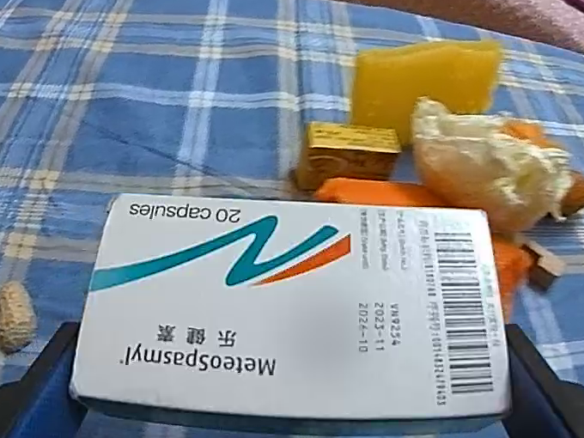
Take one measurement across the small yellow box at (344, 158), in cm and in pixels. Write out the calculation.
Real span ≈ 4.2 cm
Edge pixels: (301, 156), (395, 162)
Apparent span = sqrt((395 - 301)^2 + (162 - 156)^2) = 94 px
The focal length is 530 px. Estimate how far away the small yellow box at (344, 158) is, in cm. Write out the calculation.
Depth = focal length * real span / apparent span = 530 * 4.2 / 94 = 23.7 cm
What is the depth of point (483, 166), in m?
0.187
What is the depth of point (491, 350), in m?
0.099
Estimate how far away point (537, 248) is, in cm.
22.0
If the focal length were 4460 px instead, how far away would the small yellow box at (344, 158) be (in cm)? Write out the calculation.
Depth = focal length * real span / apparent span = 4460 * 4.2 / 94 = 199.3 cm
